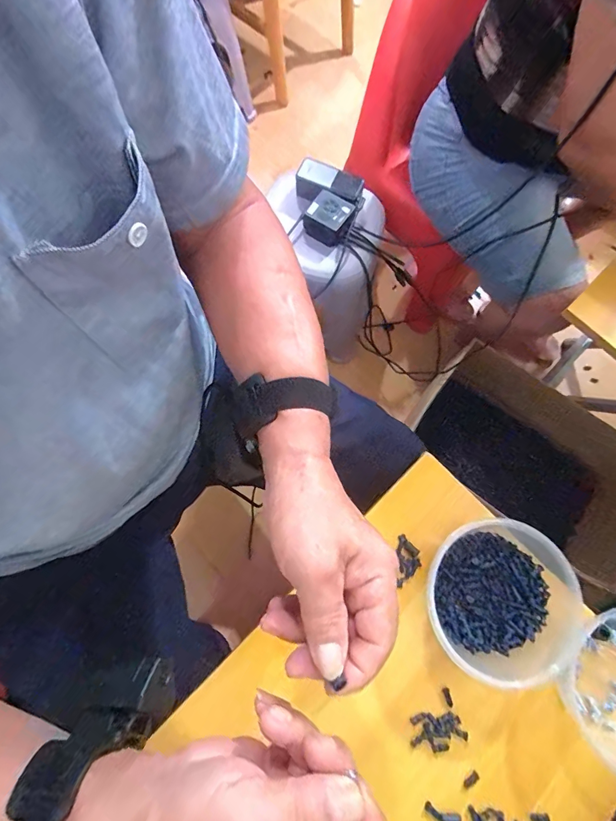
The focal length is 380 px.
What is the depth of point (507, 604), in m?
0.353
